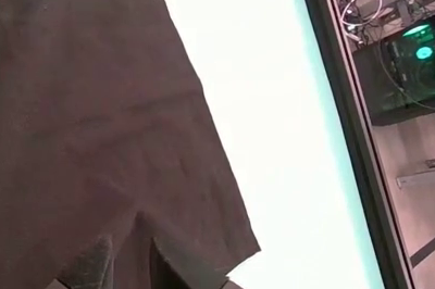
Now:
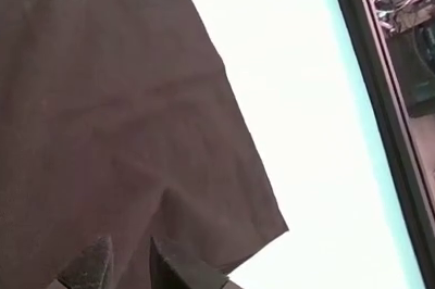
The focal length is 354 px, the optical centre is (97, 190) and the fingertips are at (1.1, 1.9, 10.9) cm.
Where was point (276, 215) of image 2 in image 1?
[248, 236]
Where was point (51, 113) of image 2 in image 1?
[25, 130]
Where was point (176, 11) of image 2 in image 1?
[155, 30]
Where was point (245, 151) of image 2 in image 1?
[220, 172]
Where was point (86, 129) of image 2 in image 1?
[61, 147]
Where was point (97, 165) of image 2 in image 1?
[71, 185]
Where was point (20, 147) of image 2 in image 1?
out of view
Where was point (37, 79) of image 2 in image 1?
[12, 96]
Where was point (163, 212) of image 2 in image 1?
[136, 234]
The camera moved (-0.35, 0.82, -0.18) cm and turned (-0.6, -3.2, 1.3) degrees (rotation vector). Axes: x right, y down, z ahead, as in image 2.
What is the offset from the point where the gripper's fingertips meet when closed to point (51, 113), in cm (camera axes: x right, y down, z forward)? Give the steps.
Same point in image 1: (25, 130)
Lens distortion: small
Corrected for the turn = (25, 130) rotated by (0.6, 3.2, -1.3) degrees = (44, 128)
Parallax in y = 128 − 113 = 15 px
Pixels from centre = 128 − 190 = -62 px
Depth = (focal length × move down − pixels from centre × move ahead) ÷ parallax = (354 × 0.82 − (-62) × (-0.18)) ÷ 15 = (290.28 − 11.16) ÷ 15 = 279.12 ÷ 15 = 18.6 cm
Right of the camera = (x − centre x) × depth ÷ focal length = (51 − 97) × 18.6 ÷ 354 = -2.4 cm
Down from the camera = (y − centre y) × depth ÷ focal length = (113 − 190) × 18.6 ÷ 354 = -4.0 cm
Offset = (right, down, depth) − fingertips = (-2.4, -4.0, 18.6) − (1.1, 1.9, 10.9) = (-3.5, -5.9, 7.7) cm
Between the fingers? no
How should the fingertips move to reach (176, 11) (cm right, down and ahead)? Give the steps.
Same point in image 1: (155, 30)
Lens distortion: small, but the parallax is too slight for a reliable depth
Estimated depth ≈ 23.7 cm
Right of the camera ≈ 5.4 cm
Down from the camera ≈ -12.1 cm
Offset = (right, down, depth) − fingertips = (5.4, -12.1, 23.7) − (1.1, 1.9, 10.9) = (4.3, -14.0, 12.8) cm
Between the fingers? no
